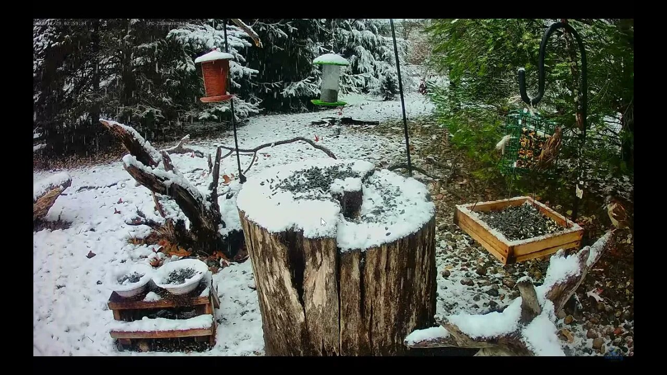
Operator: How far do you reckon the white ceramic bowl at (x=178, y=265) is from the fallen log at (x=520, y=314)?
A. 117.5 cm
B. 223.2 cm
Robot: A
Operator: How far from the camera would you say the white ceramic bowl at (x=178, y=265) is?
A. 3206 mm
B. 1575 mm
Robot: B
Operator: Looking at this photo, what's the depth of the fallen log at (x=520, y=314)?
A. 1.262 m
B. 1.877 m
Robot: A
